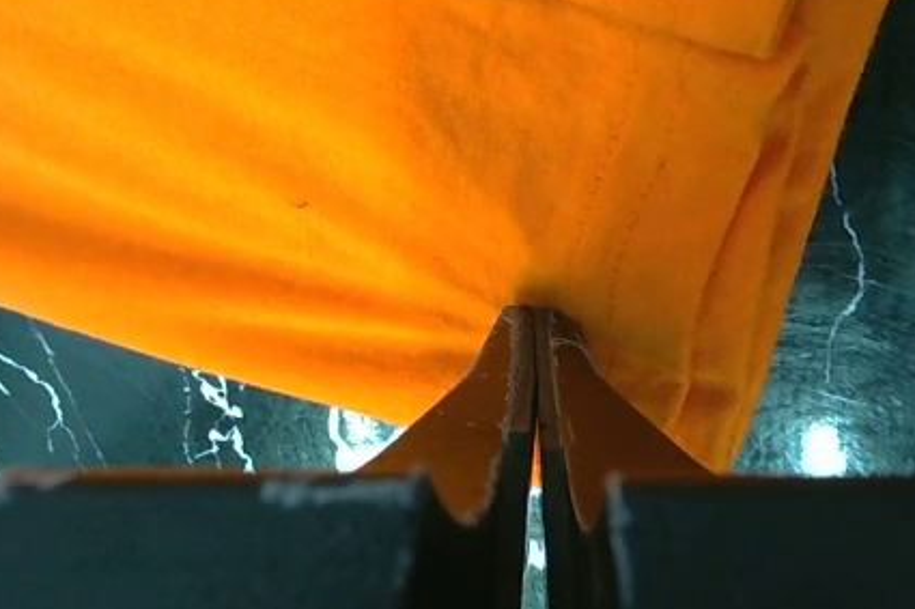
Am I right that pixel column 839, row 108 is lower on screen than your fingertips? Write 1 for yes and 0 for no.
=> 0.
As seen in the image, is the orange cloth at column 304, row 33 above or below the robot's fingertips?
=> Above.
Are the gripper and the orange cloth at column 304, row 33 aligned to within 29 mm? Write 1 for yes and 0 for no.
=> 0
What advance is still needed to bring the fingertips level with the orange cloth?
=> 28 mm.
